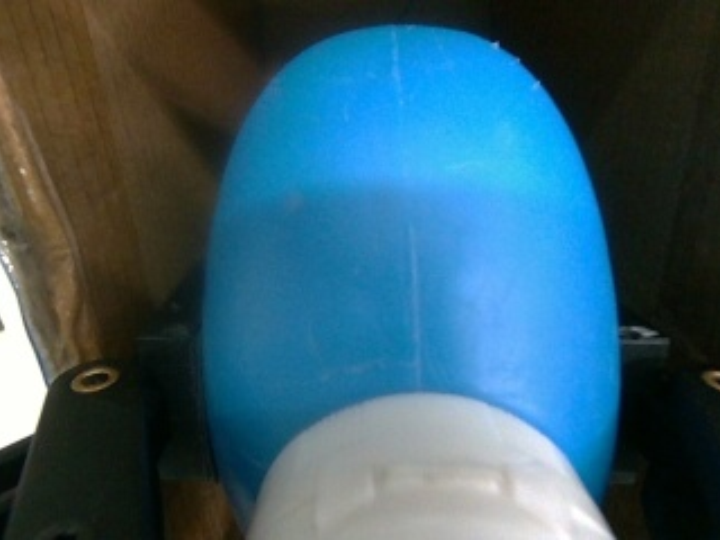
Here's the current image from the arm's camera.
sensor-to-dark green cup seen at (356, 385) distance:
no dark green cup in view
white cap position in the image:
(428, 478)
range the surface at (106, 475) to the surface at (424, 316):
0.044 m
